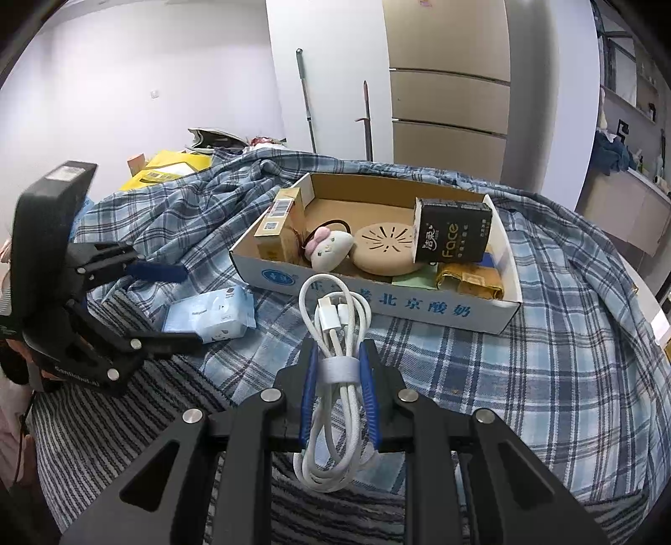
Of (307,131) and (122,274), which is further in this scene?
(307,131)

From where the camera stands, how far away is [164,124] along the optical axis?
1757 millimetres

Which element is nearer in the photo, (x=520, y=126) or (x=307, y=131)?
(x=520, y=126)

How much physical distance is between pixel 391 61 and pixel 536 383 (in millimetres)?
1184

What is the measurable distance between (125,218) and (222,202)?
0.631 ft

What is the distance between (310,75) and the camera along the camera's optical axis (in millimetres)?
1325

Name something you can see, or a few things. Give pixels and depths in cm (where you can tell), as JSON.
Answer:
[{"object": "coiled white cable", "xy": [336, 336]}, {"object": "cardboard tray", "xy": [378, 306], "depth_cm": 19.5}]

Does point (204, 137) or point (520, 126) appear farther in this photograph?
point (520, 126)

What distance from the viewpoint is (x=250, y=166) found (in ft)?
1.33

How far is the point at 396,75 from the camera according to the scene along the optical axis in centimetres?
81.1

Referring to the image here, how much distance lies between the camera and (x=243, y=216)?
0.32 metres

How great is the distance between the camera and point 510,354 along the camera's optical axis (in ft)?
0.53

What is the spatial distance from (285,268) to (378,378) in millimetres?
129

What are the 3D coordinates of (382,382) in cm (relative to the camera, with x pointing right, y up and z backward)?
(1.7, -3.7, -8.6)

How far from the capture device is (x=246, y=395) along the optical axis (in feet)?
0.52

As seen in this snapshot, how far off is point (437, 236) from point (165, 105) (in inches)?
110.15

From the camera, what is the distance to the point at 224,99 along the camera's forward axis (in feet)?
7.50

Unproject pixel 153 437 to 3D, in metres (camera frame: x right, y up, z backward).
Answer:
(-0.109, -0.094, -0.104)
